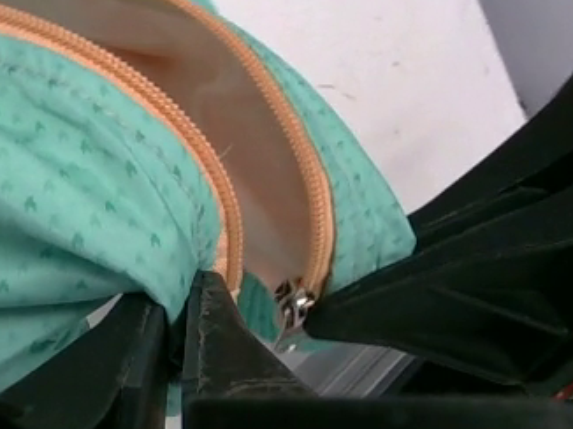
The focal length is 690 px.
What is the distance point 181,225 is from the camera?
5.01 inches

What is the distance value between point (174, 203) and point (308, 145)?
0.052m

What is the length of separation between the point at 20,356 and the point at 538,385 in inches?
6.36

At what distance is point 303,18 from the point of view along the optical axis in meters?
0.484

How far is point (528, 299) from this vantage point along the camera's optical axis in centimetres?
20.4

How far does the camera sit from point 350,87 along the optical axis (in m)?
0.508

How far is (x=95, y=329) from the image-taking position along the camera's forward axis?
0.104 metres

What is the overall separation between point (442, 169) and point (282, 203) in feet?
1.362

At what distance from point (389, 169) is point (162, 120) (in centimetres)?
40.2

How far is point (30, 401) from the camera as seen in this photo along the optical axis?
0.250ft

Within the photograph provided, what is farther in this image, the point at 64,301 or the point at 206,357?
the point at 64,301

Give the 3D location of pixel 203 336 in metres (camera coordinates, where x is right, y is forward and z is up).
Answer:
(-0.013, 0.102, -0.018)

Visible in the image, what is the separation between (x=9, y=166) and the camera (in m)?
0.114

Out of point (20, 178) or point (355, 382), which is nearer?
point (20, 178)

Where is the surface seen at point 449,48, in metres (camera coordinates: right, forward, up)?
(0.137, 0.603, 0.141)

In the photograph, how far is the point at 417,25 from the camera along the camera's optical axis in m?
0.575

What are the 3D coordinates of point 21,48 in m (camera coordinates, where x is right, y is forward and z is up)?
(-0.050, 0.127, 0.032)

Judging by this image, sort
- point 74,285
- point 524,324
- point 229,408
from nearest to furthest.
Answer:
point 229,408 → point 74,285 → point 524,324

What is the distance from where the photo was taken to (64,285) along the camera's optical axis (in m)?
0.115

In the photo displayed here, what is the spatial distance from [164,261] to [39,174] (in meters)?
0.026

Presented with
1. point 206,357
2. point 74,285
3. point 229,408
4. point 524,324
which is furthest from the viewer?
point 524,324

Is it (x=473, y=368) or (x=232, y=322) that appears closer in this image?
(x=232, y=322)

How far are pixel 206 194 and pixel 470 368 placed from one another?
0.373ft
